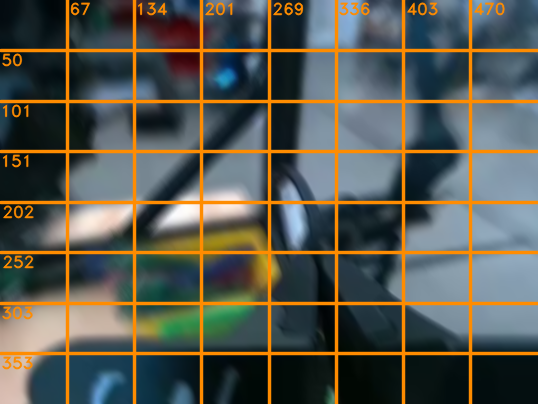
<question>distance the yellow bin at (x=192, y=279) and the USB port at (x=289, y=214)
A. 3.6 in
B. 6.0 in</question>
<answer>B</answer>
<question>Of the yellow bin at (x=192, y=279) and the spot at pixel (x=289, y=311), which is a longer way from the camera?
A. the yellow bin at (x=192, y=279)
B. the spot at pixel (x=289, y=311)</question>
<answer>A</answer>
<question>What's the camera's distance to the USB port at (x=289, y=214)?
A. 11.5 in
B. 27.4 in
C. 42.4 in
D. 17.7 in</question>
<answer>D</answer>
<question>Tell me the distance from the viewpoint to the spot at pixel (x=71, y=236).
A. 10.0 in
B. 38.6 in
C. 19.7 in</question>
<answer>C</answer>
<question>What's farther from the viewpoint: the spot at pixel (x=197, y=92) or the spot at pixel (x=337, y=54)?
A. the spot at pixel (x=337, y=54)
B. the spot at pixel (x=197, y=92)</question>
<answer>A</answer>
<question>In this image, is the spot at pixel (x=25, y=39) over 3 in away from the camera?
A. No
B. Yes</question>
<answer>B</answer>
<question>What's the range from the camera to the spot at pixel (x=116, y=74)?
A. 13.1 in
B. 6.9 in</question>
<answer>B</answer>
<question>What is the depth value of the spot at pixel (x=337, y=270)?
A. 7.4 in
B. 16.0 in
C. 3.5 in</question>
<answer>C</answer>
